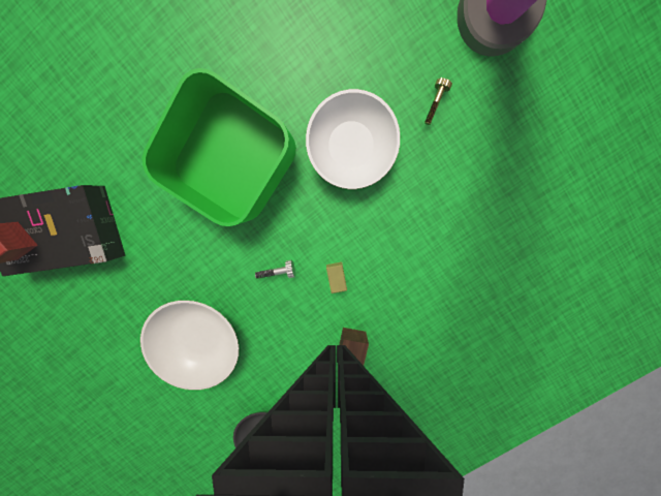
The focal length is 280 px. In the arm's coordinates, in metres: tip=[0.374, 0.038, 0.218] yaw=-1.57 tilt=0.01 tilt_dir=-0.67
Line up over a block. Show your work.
Block: at (336, 277)
Where the gripper would land: (334, 270)
Error right in the picture ≈ 0.002 m
Error up in the picture ≈ -0.009 m
Picture right, in the arm's axes = (cos(yaw), sin(yaw)) = (cos(-1.57), sin(-1.57)) = (0.001, -1.000)
Picture up, in the arm's axes = (-sin(yaw), cos(yaw)) = (1.000, 0.001)
Move = error right × picture right + error up × picture up = 0.002 × (0.001, -1.000) + (-0.009) × (1.000, 0.001) = (-0.009, -0.002) m
New position = tip + move = (0.374, 0.038) + (-0.009, -0.002) = (0.365, 0.036) m
Length of the move = √((-0.009)² + (-0.002)²) = 0.009 m
Lined up before the move (within 0.02 m)? 0.009 < 0.02, so yes
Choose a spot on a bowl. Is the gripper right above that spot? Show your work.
Bowl: at (352, 138)
Where the gripper would land: (334, 270)
Error right in the picture ≈ 0.024 m
Error up in the picture ≈ 0.166 m
Picture right, in the arm's axes = (cos(yaw), sin(yaw)) = (cos(-1.57), sin(-1.57)) = (0.001, -1.000)
Picture up, in the arm's axes = (-sin(yaw), cos(yaw)) = (1.000, 0.001)
Move = error right × picture right + error up × picture up = 0.024 × (0.001, -1.000) + 0.166 × (1.000, 0.001) = (0.166, -0.024) m
New position = tip + move = (0.374, 0.038) + (0.166, -0.024) = (0.540, 0.014) m
Length of the move = √(0.166² + (-0.024)²) = 0.168 m
Lined up (within 0.02 m)? 0.168 ≥ 0.02, so no
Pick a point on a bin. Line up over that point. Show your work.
Bin: at (218, 150)
Where the gripper would land: (334, 270)
Error right in the picture ≈ -0.145 m
Error up in the picture ≈ 0.154 m
Picture right, in the arm's axes = (cos(yaw), sin(yaw)) = (cos(-1.57), sin(-1.57)) = (0.001, -1.000)
Picture up, in the arm's axes = (-sin(yaw), cos(yaw)) = (1.000, 0.001)
Move = error right × picture right + error up × picture up = -0.145 × (0.001, -1.000) + 0.154 × (1.000, 0.001) = (0.154, 0.145) m
New position = tip + move = (0.374, 0.038) + (0.154, 0.145) = (0.528, 0.183) m
Length of the move = √(0.154² + 0.145²) = 0.212 m
Lined up before the move (within 0.02 m)? 0.212 ≥ 0.02, so no
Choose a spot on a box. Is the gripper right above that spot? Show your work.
Box: at (63, 228)
Where the gripper would land: (334, 270)
Error right in the picture ≈ -0.331 m
Error up in the picture ≈ 0.061 m
Picture right, in the arm's axes = (cos(yaw), sin(yaw)) = (cos(-1.57), sin(-1.57)) = (0.001, -1.000)
Picture up, in the arm's axes = (-sin(yaw), cos(yaw)) = (1.000, 0.001)
Move = error right × picture right + error up × picture up = -0.331 × (0.001, -1.000) + 0.061 × (1.000, 0.001) = (0.061, 0.331) m
New position = tip + move = (0.374, 0.038) + (0.061, 0.331) = (0.435, 0.369) m
Length of the move = √(0.061² + 0.331²) = 0.337 m
Lined up (within 0.02 m)? 0.337 ≥ 0.02, so no
